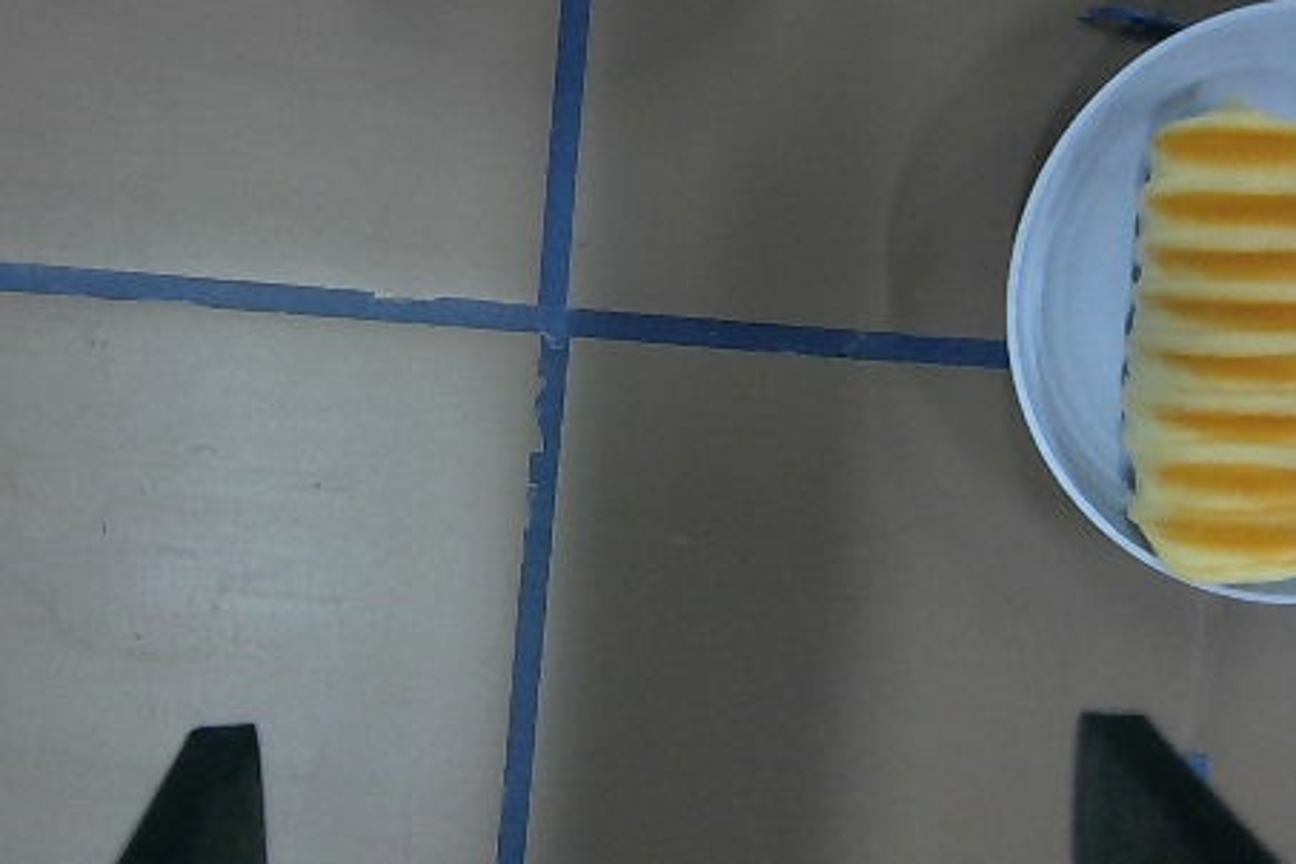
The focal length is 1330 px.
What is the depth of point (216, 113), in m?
0.457
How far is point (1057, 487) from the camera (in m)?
0.467
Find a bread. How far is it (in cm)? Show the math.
Pixel: (1231, 401)
Opposite edges: (1237, 107), (1237, 579)
Span in the image = 579 - 107 = 472 px
Physical span ≈ 15.0 cm
Depth = focal length · physical span / span in the image = 1330 · 15.0 / 472 = 42.3 cm
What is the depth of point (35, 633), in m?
0.471
